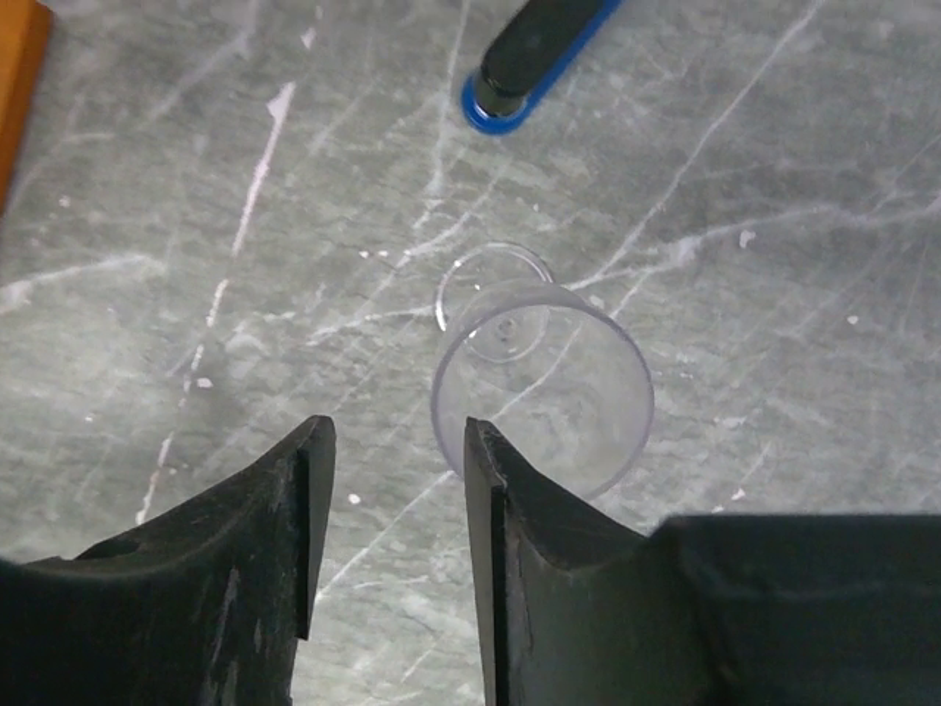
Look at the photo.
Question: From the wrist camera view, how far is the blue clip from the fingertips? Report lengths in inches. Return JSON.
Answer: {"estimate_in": 9.2}

